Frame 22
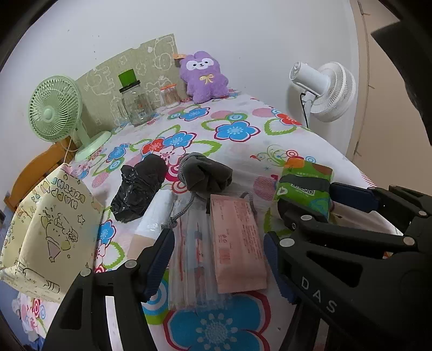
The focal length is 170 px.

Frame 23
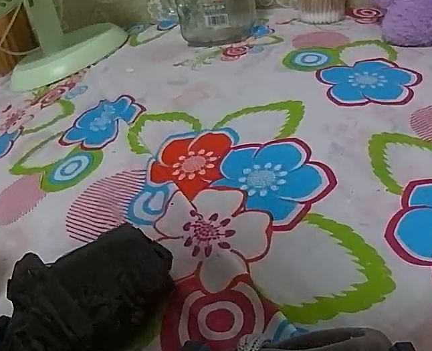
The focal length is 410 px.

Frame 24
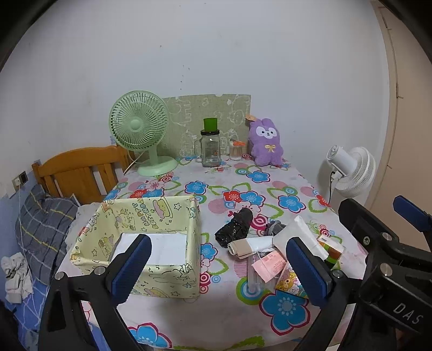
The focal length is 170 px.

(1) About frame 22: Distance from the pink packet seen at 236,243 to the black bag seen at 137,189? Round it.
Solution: About 5 inches
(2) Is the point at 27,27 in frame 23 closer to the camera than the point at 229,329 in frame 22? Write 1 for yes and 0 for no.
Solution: 0
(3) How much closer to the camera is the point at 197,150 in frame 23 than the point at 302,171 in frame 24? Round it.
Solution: 22 inches
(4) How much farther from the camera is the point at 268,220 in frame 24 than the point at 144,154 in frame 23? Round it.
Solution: 4 inches
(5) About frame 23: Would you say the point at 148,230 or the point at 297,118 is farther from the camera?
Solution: The point at 297,118
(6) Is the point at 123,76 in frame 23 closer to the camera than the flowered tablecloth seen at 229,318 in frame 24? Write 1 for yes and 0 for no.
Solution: 0
